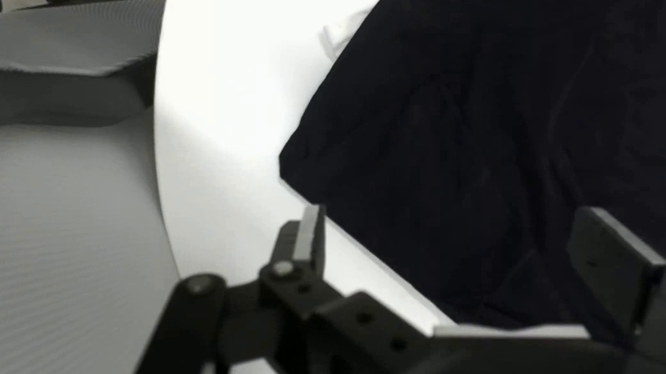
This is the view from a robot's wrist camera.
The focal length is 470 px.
Prompt: How far is the spot at (x=661, y=152) from the spot at (x=67, y=229)?
(A) 44.9 cm
(B) 25.9 cm
Response: A

Prompt: How far away does the spot at (x=477, y=22) sit from the point where this was shot?
(A) 33.9 cm
(B) 52.0 cm
(C) 79.8 cm
Response: A

Prompt: Find the distance between the spot at (x=477, y=22) and the spot at (x=520, y=254).
(A) 40.0 cm
(B) 20.9 cm
(C) 76.6 cm
(D) 10.9 cm
Response: B

Prompt: How far does the camera sit from the spot at (x=67, y=229)?
(A) 3.1 cm
(B) 6.6 cm
(C) 13.9 cm
(D) 29.4 cm
Response: D

Prompt: How long would a straight line from the spot at (x=484, y=145) to the spot at (x=134, y=36) be?
(A) 61.0 cm
(B) 31.3 cm
(C) 118.8 cm
(D) 16.1 cm
Response: B

Prompt: Checking: how far is the spot at (x=134, y=36) from my camera right now?
(A) 20.1 cm
(B) 170.6 cm
(C) 41.0 cm
(D) 83.7 cm
Response: C

Prompt: i need the depth for the spot at (x=520, y=254)
(A) 41.7 cm
(B) 29.4 cm
(C) 59.2 cm
(D) 84.0 cm
Response: A

